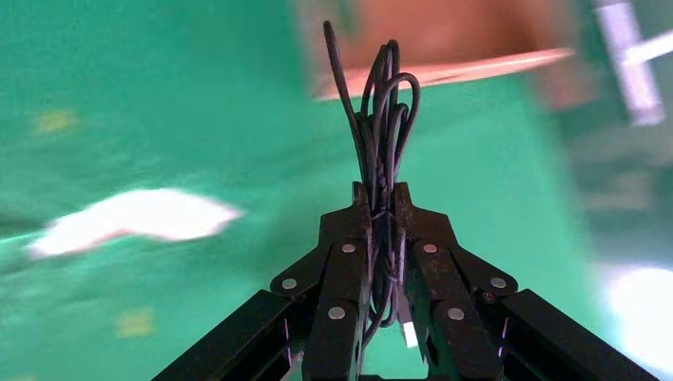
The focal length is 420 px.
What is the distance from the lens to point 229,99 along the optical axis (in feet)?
0.864

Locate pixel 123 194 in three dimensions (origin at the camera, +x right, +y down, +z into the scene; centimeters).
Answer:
(-12.2, 0.2, 24.2)

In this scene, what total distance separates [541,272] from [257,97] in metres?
0.260

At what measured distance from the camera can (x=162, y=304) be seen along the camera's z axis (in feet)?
0.800

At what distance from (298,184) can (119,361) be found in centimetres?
14.4

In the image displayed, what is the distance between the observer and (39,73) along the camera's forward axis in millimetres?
232

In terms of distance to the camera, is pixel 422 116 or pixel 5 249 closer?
pixel 5 249

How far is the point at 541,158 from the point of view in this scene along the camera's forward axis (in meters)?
0.339

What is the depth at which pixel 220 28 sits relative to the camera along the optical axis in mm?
264

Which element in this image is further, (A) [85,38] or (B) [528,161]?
(B) [528,161]

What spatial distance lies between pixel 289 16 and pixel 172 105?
0.098m

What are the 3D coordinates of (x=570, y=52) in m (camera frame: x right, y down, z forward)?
(0.208, -0.122, 0.357)

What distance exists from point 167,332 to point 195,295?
0.98 inches

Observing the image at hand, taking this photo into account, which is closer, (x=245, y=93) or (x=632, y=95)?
(x=245, y=93)

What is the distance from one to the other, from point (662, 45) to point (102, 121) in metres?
0.493

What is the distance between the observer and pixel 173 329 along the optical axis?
24.5cm

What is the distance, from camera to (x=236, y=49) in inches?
10.50

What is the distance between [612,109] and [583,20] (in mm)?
86

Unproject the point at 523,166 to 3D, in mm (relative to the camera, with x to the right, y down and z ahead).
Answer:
(153, -19, 333)

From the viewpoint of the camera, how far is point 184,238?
25.0 centimetres

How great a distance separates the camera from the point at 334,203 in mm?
281
